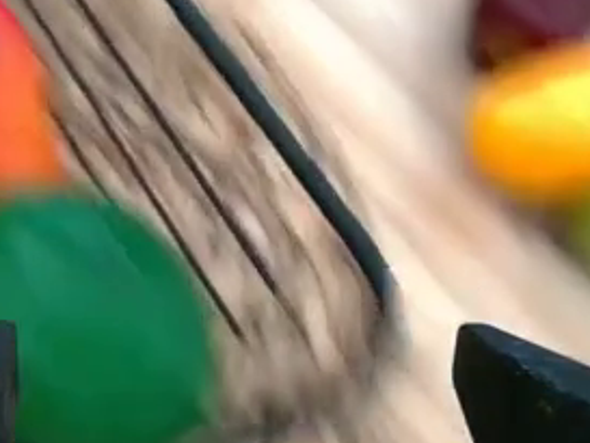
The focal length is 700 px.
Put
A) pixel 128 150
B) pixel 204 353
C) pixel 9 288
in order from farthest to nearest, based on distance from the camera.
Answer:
1. pixel 128 150
2. pixel 204 353
3. pixel 9 288

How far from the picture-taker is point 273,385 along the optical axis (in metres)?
0.252

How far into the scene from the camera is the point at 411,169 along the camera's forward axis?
0.325 metres

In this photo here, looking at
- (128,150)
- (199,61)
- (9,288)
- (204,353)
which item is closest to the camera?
(9,288)

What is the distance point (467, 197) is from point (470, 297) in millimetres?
47

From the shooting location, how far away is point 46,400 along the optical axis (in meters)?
0.158

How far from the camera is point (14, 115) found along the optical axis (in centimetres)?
20.5

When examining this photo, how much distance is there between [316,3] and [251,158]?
0.363ft

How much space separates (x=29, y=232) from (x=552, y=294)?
0.738ft

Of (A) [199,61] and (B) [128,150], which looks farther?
(A) [199,61]

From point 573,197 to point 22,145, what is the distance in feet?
0.732

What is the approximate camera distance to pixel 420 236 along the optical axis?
0.310 metres

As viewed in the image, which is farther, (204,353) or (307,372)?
(307,372)

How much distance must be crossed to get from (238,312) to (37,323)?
0.114 metres

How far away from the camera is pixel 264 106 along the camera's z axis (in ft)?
1.011

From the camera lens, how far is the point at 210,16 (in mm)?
336

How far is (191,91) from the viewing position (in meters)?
0.305

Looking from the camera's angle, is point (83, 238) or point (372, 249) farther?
point (372, 249)

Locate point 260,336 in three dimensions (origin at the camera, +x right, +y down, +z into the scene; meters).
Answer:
(-0.013, 0.042, 0.259)

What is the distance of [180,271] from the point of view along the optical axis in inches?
7.25

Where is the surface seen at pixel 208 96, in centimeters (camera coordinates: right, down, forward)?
(-3.9, -5.5, 30.7)

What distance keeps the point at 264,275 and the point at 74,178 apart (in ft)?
0.279

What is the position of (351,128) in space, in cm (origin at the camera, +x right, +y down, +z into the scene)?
(2.4, -4.2, 32.9)
